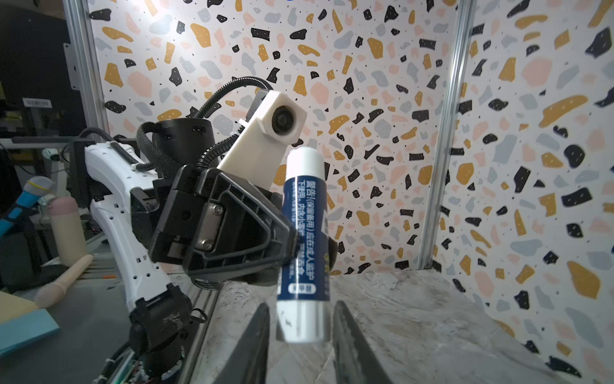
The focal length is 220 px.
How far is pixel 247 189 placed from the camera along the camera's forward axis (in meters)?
0.129

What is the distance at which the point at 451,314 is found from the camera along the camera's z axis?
0.565 meters

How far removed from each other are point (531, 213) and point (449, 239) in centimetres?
24.4

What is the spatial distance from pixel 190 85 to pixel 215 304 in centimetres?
56.8

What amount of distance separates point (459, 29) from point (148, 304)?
1.008 metres

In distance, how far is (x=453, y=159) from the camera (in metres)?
0.700

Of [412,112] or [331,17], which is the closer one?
[331,17]

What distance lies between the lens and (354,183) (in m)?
0.733

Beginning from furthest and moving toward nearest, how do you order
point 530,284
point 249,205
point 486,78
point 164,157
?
point 486,78, point 530,284, point 164,157, point 249,205

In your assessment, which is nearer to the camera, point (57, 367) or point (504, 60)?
point (57, 367)

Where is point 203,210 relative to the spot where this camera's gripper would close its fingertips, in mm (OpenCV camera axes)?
(-65, -38, 50)

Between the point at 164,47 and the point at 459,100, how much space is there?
879 millimetres

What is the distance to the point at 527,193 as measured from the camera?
50.3 centimetres

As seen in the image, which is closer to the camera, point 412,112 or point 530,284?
point 530,284

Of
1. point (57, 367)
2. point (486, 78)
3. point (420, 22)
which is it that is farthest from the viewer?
point (420, 22)

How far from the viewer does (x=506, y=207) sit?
54.5cm

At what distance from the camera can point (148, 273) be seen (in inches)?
14.69

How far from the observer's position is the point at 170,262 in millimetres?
145

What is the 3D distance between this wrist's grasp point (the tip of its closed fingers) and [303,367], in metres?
0.429

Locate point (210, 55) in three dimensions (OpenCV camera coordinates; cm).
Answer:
(-25.7, -35.4, 60.4)

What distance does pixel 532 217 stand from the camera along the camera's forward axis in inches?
19.38

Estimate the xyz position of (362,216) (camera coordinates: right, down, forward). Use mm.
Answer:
(211, 86, 758)

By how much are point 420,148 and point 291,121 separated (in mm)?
696

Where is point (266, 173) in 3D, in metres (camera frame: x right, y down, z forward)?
(-0.031, -0.014, 0.187)

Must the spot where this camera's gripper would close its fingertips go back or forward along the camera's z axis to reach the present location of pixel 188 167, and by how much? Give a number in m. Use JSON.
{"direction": "forward", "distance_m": 0.056}

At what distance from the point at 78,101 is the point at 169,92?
322 mm

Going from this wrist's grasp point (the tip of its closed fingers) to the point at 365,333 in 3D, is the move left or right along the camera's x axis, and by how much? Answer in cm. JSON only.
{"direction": "right", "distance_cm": 14.8}
